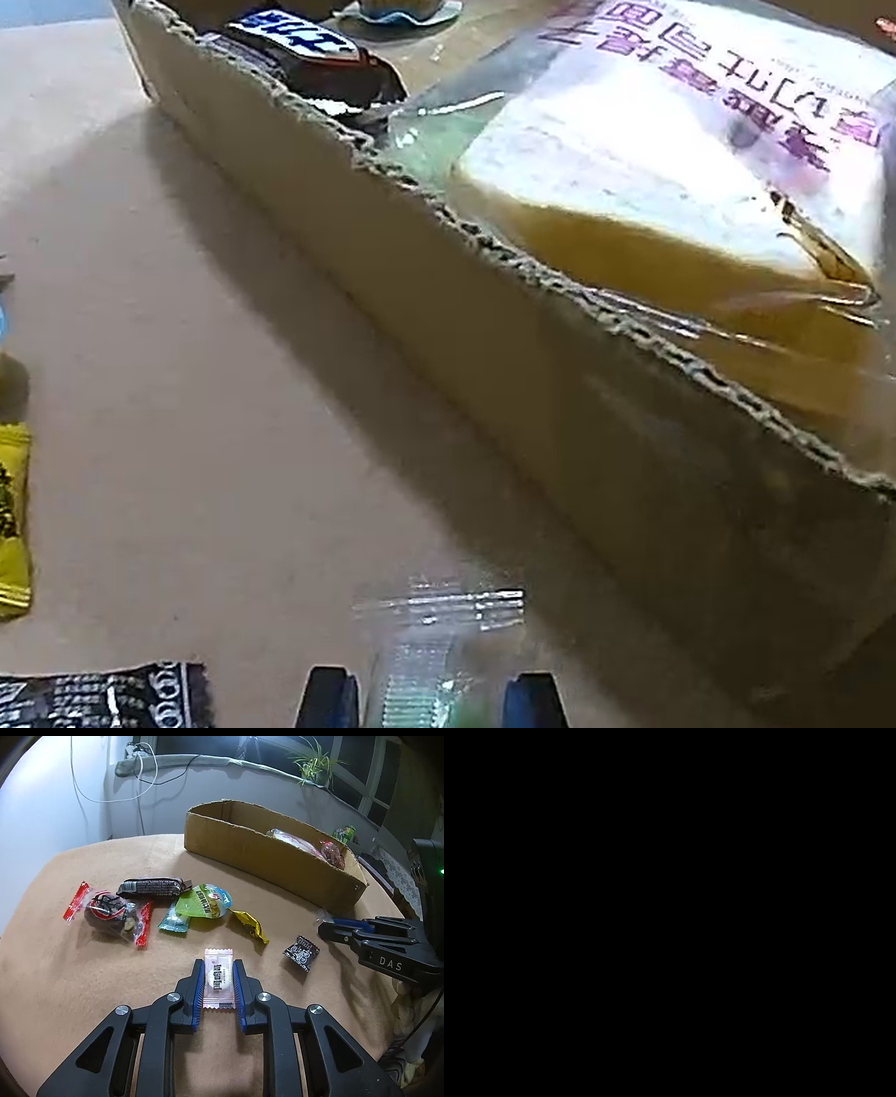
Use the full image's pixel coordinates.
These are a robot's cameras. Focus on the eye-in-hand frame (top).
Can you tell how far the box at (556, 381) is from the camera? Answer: about 10.8 centimetres
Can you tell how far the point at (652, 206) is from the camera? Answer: about 13.7 centimetres
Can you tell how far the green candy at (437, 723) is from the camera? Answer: about 11.3 centimetres
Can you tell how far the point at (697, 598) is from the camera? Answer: about 11.1 centimetres
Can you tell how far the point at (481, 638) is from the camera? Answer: about 13.0 centimetres
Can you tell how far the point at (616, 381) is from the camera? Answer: about 9.3 centimetres
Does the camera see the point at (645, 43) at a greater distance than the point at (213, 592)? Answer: yes
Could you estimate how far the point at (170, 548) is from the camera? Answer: about 14.9 centimetres
